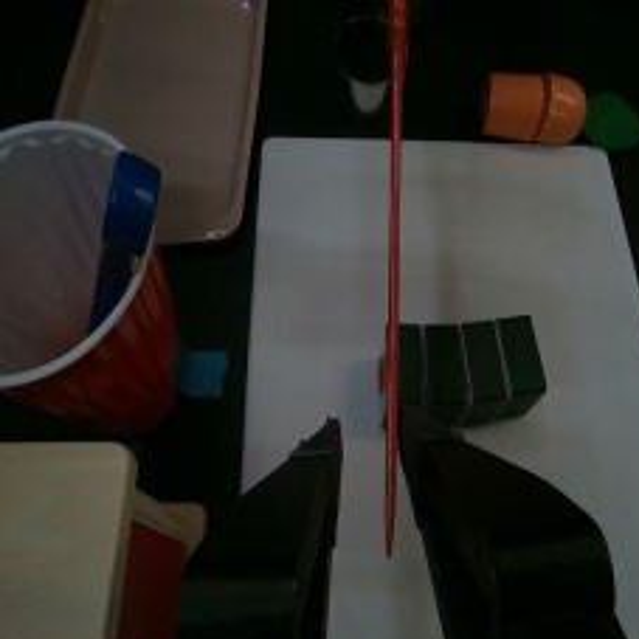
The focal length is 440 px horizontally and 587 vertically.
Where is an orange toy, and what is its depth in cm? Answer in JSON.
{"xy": [527, 105], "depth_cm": 33.5}
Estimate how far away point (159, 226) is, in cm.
30.9
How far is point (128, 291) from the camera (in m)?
0.174
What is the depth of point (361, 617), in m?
0.239
